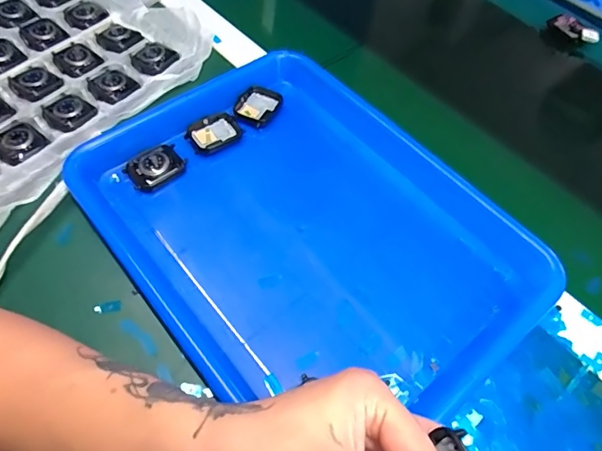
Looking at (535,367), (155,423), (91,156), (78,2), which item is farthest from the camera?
(78,2)

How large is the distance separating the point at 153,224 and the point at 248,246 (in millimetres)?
77

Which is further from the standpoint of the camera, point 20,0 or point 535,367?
point 20,0

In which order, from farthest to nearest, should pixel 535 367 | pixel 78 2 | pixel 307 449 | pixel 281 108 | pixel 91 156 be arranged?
1. pixel 78 2
2. pixel 281 108
3. pixel 91 156
4. pixel 535 367
5. pixel 307 449

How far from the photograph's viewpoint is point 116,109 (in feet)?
1.34

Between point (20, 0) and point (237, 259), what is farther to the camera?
point (20, 0)

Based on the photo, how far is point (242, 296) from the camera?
32.7cm

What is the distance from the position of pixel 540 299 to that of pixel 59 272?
1.155ft

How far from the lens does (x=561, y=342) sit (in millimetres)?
325

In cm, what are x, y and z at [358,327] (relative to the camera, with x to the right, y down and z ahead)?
(4.2, 7.4, 32.2)

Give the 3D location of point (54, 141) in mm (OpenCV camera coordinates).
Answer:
(-212, -72, 380)

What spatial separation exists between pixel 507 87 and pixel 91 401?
4.943 feet

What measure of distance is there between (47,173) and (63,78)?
11.6 cm

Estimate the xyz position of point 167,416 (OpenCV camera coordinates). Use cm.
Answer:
(-6.2, 8.9, 20.5)

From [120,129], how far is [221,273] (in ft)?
0.51

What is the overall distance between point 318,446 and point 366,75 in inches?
17.41

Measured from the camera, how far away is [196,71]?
1.476ft

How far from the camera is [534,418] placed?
0.29m

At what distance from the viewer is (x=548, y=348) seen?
320 mm

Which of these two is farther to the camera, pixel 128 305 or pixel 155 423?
pixel 128 305

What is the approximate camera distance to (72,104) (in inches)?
16.02

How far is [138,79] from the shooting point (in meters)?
0.44

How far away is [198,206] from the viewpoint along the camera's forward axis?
364mm
